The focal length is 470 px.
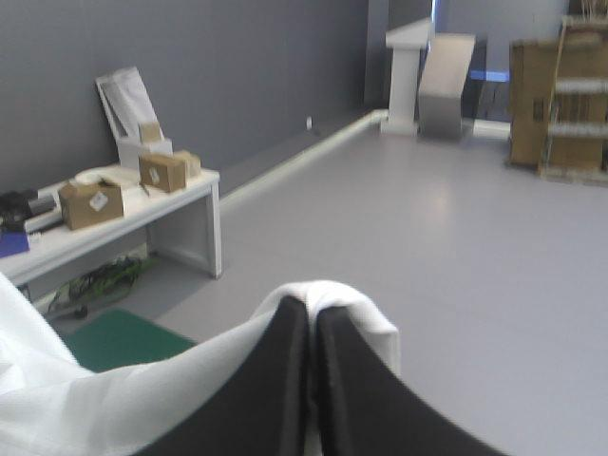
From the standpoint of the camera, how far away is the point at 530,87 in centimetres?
388.2

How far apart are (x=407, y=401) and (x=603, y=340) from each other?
100.30 inches

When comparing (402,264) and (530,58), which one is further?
(530,58)

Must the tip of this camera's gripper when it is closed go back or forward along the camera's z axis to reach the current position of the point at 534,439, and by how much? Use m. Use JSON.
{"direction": "forward", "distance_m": 1.538}

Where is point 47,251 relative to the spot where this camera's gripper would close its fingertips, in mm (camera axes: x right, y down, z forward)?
(-915, 130, 1573)

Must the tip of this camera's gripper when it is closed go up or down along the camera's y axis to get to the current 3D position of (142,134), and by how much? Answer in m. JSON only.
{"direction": "up", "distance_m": 0.392}

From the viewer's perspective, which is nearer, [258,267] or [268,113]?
[258,267]

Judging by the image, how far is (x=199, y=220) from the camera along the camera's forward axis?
100.80 inches

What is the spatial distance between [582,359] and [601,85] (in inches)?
97.18

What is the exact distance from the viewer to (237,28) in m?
3.519

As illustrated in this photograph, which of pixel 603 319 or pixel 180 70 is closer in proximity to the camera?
pixel 603 319

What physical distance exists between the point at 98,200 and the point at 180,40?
1.568 m

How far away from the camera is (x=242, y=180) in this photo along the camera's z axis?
3.764m

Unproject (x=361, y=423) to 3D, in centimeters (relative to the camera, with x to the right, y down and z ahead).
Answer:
(0.8, 3.1, 6.6)

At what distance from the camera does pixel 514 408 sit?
1.789m

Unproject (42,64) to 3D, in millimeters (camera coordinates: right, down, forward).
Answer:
(-1249, -680, 2268)

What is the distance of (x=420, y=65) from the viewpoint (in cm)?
516.1

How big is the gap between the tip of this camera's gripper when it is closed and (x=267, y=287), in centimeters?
246.5

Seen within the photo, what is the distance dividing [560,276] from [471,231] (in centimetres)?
63.4

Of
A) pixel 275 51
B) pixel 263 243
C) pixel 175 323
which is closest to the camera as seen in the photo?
pixel 175 323

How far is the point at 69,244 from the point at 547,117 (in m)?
3.668

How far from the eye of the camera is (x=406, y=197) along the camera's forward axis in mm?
3688

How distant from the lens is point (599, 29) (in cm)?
352.5

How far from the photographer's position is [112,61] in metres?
2.612

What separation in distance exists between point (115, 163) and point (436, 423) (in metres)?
2.908

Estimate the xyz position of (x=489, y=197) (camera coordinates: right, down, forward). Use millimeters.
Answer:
(1452, -69, 3669)

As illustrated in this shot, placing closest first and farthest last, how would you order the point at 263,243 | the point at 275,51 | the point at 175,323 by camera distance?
1. the point at 175,323
2. the point at 263,243
3. the point at 275,51
